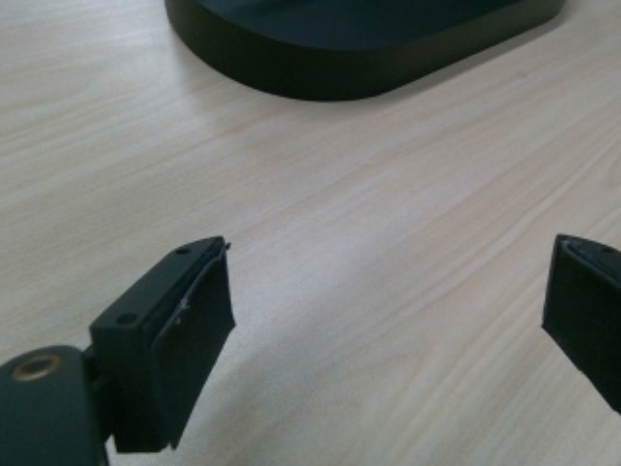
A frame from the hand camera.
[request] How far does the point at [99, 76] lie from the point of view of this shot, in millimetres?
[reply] 193 millimetres.
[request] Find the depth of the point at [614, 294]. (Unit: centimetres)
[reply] 7.1 centimetres.
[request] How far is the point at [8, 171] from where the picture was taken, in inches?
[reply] 6.5 inches.
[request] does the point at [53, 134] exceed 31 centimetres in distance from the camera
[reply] No.
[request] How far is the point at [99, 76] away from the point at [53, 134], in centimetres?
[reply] 3.6 centimetres.
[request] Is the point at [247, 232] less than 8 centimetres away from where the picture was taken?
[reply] No.
